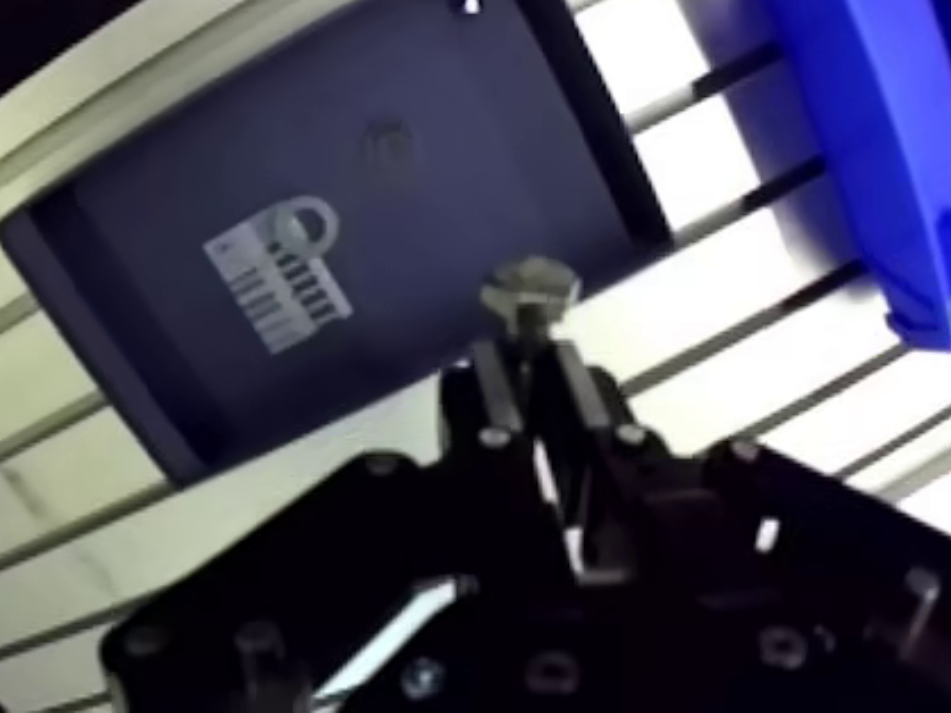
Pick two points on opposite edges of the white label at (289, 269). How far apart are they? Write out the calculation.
Real size ≈ 4.9 cm
Opposite edges: (258, 212), (321, 325)
Size in pixels = √((321 - 258)² + (325 - 212)²) = 129 px
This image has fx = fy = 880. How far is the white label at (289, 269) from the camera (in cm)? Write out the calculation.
Depth = focal length · real size / size in pixels = 880 · 4.9 / 129 = 33.4 cm
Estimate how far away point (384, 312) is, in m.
0.33
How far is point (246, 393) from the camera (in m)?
0.34
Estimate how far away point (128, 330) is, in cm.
31.9
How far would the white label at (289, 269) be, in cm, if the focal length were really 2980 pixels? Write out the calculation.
Depth = focal length · real size / size in pixels = 2980 · 4.9 / 129 = 113.2 cm
